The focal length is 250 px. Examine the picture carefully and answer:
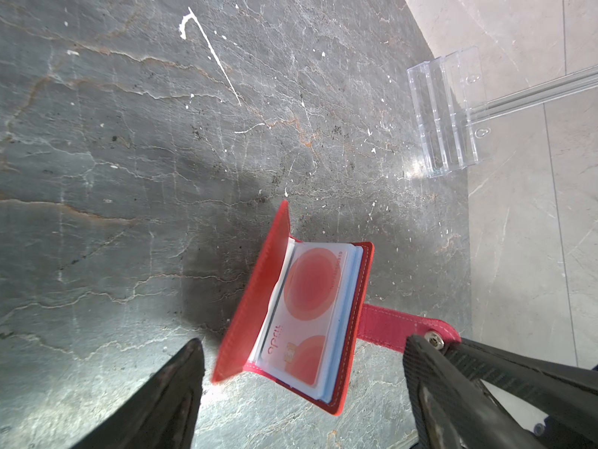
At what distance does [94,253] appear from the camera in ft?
0.457

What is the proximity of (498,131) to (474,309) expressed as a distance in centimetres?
49.3

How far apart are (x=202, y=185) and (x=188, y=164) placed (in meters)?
0.016

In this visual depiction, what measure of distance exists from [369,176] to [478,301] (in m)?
0.568

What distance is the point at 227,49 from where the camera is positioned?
0.199 meters

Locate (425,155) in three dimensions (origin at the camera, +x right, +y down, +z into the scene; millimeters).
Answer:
(253, -130, 487)

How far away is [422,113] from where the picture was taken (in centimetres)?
46.9

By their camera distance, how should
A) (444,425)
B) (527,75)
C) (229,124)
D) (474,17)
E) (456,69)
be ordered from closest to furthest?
(444,425)
(229,124)
(456,69)
(474,17)
(527,75)

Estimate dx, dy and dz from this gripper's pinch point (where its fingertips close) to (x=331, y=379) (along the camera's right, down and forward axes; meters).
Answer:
(0.016, 0.032, 0.044)

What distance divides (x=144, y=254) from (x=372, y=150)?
0.295m

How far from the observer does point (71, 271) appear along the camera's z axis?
0.133 m

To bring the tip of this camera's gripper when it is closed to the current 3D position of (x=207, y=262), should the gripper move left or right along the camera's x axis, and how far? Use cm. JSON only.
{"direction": "left", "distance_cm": 6.7}

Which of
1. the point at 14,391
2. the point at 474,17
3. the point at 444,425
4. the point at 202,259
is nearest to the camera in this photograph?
the point at 444,425

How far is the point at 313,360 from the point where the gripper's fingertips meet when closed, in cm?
6.2

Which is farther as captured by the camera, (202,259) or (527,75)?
(527,75)

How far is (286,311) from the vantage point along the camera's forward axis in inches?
7.02

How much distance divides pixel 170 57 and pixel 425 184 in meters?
0.452

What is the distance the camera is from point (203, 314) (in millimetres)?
176

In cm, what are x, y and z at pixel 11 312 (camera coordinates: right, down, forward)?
(-13.0, 3.7, 11.9)

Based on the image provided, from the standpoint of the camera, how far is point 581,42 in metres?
0.528

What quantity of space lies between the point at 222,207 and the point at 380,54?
14.14 inches

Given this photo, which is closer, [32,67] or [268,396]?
[32,67]

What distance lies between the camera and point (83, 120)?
0.138m

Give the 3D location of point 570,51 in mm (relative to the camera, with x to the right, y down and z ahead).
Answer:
(640, -380, 550)

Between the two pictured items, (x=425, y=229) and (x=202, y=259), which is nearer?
(x=202, y=259)

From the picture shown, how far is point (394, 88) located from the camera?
1.342 ft

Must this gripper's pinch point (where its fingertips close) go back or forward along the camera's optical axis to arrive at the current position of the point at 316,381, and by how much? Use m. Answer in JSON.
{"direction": "forward", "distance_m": 0.048}
